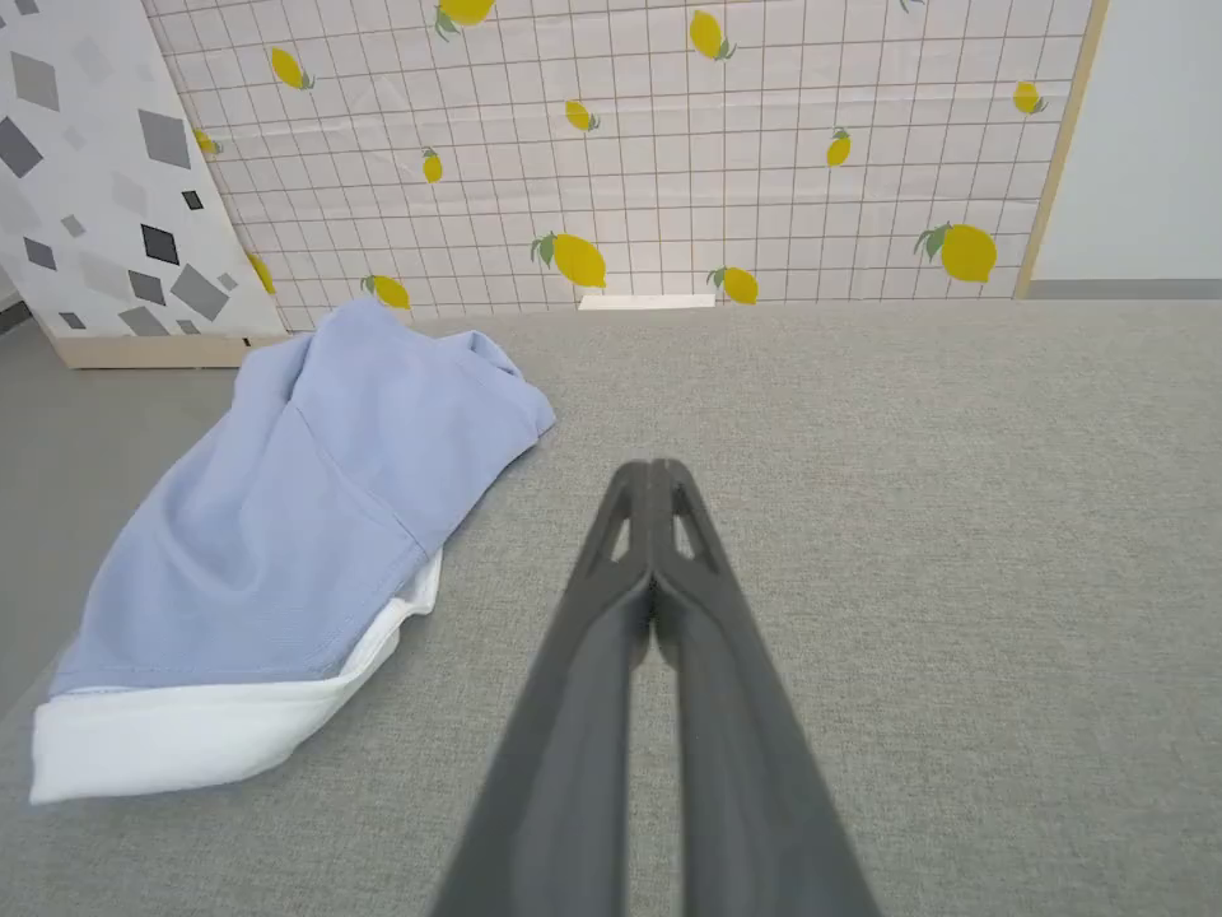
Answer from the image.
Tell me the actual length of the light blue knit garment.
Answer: About 10.0in.
